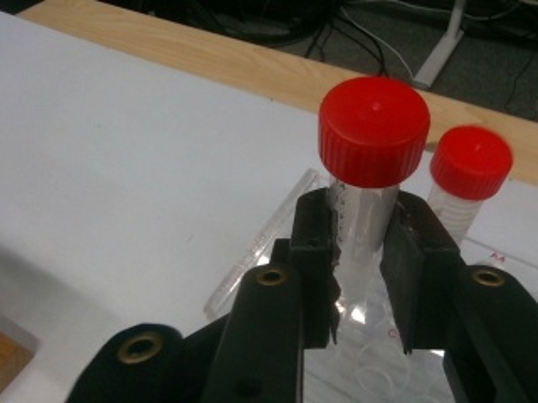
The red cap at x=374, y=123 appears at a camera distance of 5 centimetres.
